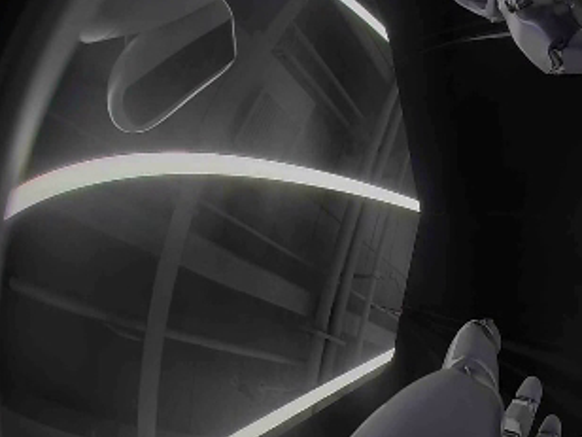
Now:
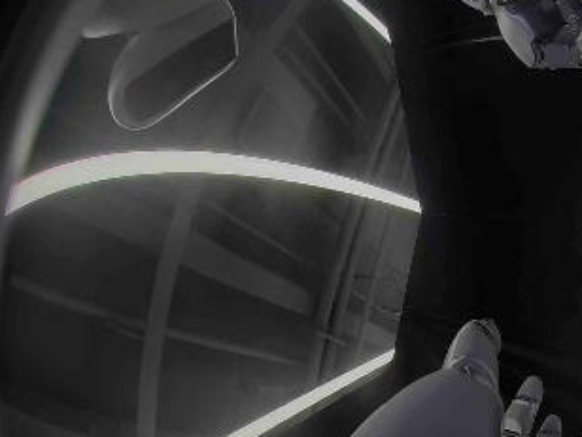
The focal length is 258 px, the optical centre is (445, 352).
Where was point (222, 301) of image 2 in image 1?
[221, 302]
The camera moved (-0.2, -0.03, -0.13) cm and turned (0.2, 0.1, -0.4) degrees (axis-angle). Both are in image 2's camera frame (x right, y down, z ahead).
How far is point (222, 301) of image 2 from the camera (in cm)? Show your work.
Same point in image 1: (221, 302)
Lens distortion: too large to triangulate
Estimated depth ≈ 156.3 cm
